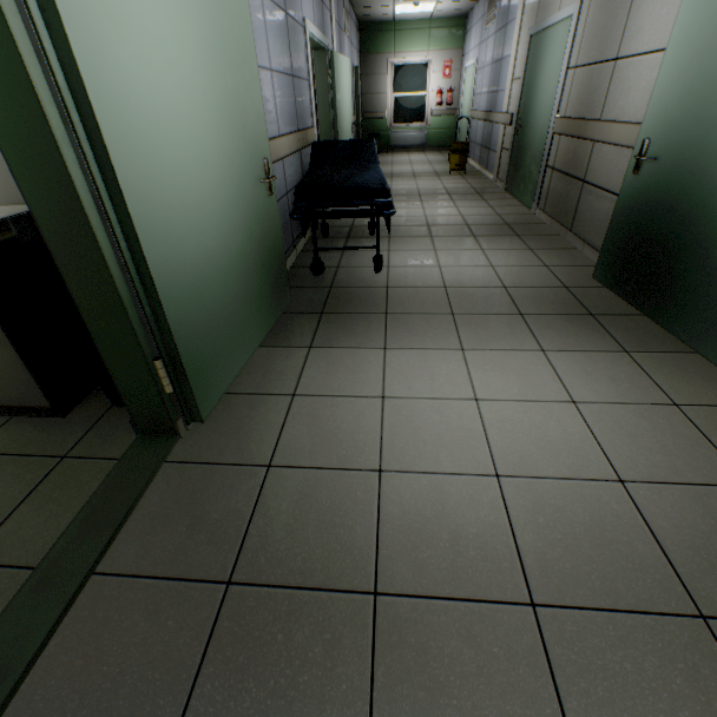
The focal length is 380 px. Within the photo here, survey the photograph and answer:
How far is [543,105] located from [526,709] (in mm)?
6131

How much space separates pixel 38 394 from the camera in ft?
6.19

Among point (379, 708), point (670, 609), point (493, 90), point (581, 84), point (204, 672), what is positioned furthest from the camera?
point (493, 90)

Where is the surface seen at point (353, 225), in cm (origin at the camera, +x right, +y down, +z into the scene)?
(-7, -178, 503)

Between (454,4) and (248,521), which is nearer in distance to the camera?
(248,521)

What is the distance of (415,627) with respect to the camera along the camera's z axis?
1172 millimetres

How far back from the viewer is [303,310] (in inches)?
118

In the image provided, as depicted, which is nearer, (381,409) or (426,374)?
(381,409)

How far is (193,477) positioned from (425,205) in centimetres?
539

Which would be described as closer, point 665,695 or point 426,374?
point 665,695

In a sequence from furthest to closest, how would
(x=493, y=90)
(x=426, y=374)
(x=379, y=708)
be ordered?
(x=493, y=90) → (x=426, y=374) → (x=379, y=708)

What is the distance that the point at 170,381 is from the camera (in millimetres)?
1719

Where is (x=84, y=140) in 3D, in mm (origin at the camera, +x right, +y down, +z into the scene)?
(-888, -706, 1206)

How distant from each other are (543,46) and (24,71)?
6.16 meters

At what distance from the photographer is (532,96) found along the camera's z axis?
533 centimetres

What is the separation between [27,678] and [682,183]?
12.4ft

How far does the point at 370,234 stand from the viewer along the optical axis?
15.1 ft

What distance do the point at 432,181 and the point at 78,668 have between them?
8.29 meters

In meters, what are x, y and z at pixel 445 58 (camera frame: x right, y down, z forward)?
(2.52, -8.77, 10.92)

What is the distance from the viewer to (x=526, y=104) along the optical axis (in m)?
5.56

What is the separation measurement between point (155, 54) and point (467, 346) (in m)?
2.12

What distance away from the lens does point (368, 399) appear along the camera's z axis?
207 cm

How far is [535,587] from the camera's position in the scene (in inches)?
49.4
